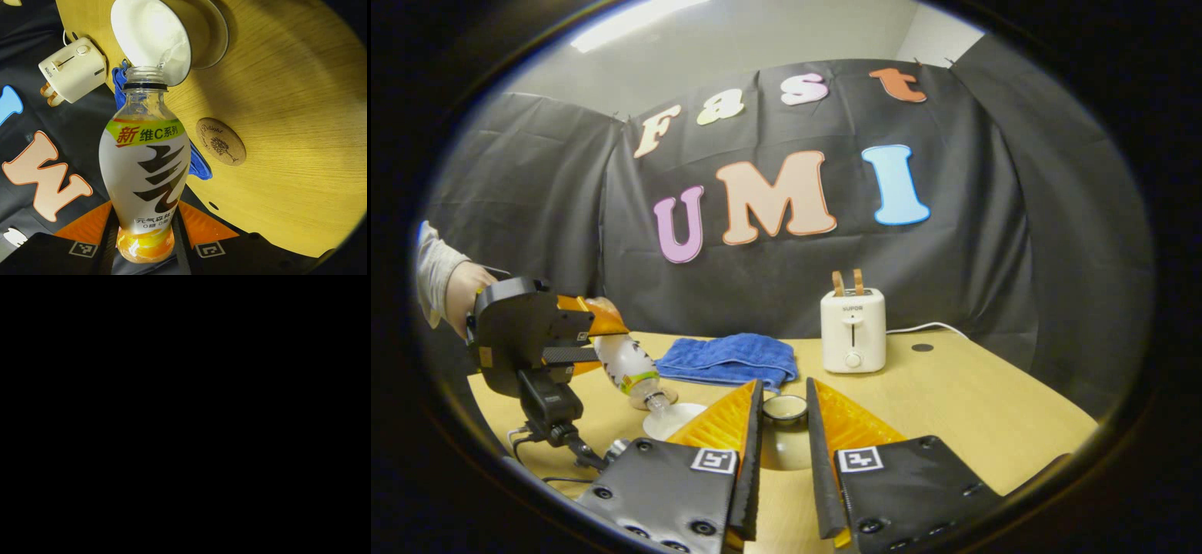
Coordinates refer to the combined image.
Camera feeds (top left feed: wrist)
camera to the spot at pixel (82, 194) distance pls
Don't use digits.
Fifty-five centimetres.
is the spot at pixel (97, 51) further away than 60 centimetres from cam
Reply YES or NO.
NO.
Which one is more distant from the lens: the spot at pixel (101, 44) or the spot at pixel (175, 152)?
The spot at pixel (101, 44).
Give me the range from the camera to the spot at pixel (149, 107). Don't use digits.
Ten centimetres.
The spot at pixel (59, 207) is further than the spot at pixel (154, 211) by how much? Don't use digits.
Forty centimetres.
